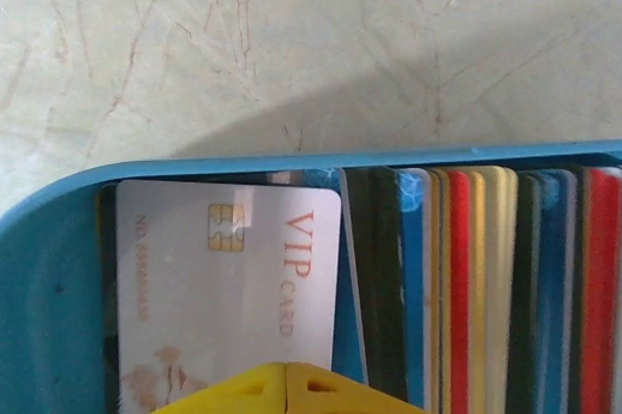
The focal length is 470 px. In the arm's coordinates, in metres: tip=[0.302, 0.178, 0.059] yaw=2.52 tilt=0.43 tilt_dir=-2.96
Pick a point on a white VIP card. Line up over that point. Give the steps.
White VIP card: pixel (226, 273)
Where the gripper would land: (256, 344)
Gap right in the image ~ -0.007 m
Gap up in the image ~ 0.018 m
Image right, in the arm's axes = (cos(yaw), sin(yaw)) = (cos(2.52), sin(2.52)) = (-0.813, 0.582)
Image up, in the arm's axes = (-sin(yaw), cos(yaw)) = (-0.582, -0.813)
Move = gap right * image right + gap up * image up = -0.007 * (-0.813, 0.582) + 0.018 * (-0.582, -0.813) = (-0.005, -0.019) m
Target = tip + move = (0.302, 0.178) + (-0.005, -0.019) = (0.297, 0.159) m
Length of the move = sqrt((-0.005)**2 + (-0.019)**2) = 0.01965 m
Lined up to begin with (within 0.02 m)? 0.01965 < 0.02, so yes
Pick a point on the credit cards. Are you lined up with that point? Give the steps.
Credit cards: pixel (477, 286)
Where the gripper would land: (256, 344)
Gap right in the image ~ 0.056 m
Gap up in the image ~ 0.012 m
Image right, in the arm's axes = (cos(yaw), sin(yaw)) = (cos(2.52), sin(2.52)) = (-0.813, 0.582)
Image up, in the arm's axes = (-sin(yaw), cos(yaw)) = (-0.582, -0.813)
Move = gap right * image right + gap up * image up = 0.056 * (-0.813, 0.582) + 0.012 * (-0.582, -0.813) = (-0.053, 0.023) m
Target = tip + move = (0.302, 0.178) + (-0.053, 0.023) = (0.249, 0.201) m
Length of the move = sqrt((-0.053)**2 + 0.023**2) = 0.058 m
Lined up (within 0.02 m)? 0.058 >= 0.02, so no
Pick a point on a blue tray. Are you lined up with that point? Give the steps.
Blue tray: pixel (10, 345)
Where the gripper would land: (256, 344)
Gap right in the image ~ -0.056 m
Gap up in the image ~ 0.004 m
Image right, in the arm's axes = (cos(yaw), sin(yaw)) = (cos(2.52), sin(2.52)) = (-0.813, 0.582)
Image up, in the arm's axes = (-sin(yaw), cos(yaw)) = (-0.582, -0.813)
Move = gap right * image right + gap up * image up = -0.056 * (-0.813, 0.582) + 0.004 * (-0.582, -0.813) = (0.043, -0.036) m
Target = tip + move = (0.302, 0.178) + (0.043, -0.036) = (0.345, 0.142) m
Length of the move = sqrt(0.043**2 + (-0.036)**2) = 0.056 m
Lined up (within 0.02 m)? 0.056 >= 0.02, so no
